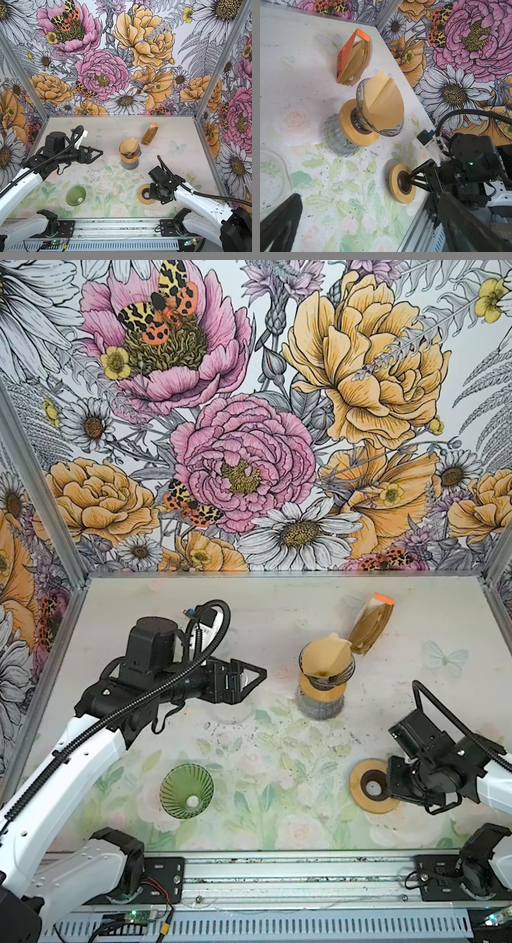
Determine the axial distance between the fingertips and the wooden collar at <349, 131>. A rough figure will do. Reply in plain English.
Close to 176 mm.
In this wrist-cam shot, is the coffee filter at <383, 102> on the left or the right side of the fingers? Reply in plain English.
Should be right.
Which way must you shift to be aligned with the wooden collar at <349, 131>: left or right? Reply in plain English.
My answer: left.
